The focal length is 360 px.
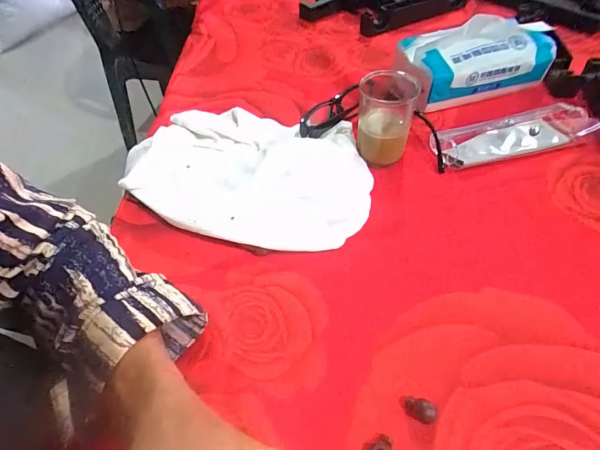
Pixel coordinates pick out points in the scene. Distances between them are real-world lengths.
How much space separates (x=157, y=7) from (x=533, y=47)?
2.336 feet

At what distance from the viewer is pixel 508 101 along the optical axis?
43.3 cm

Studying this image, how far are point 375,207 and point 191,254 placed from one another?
17.2 cm

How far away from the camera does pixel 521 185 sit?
339mm

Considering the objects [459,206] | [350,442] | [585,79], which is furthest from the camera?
[585,79]

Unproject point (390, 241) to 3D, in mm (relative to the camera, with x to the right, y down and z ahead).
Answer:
(79, 15, 316)

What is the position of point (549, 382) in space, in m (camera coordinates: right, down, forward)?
(0.165, 0.104, 0.237)

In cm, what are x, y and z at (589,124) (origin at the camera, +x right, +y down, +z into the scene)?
(29.8, -10.4, 37.3)

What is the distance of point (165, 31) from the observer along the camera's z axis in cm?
81.0

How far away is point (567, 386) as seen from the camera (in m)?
0.234

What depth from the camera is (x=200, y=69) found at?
1.708 feet

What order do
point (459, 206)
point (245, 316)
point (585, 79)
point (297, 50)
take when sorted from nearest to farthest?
point (245, 316), point (459, 206), point (585, 79), point (297, 50)

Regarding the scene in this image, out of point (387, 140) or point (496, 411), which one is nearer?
point (496, 411)

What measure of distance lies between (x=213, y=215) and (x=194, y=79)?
277 mm

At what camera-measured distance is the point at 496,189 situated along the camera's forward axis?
1.114ft

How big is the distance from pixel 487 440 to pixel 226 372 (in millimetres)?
174

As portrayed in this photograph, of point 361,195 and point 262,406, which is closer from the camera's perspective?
point 262,406

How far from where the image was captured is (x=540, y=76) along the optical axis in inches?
16.52

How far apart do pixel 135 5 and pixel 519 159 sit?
2.637 ft

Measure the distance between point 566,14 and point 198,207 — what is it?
591 millimetres

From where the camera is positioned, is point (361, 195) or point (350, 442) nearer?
point (350, 442)

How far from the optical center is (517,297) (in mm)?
275

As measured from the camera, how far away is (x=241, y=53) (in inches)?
21.30
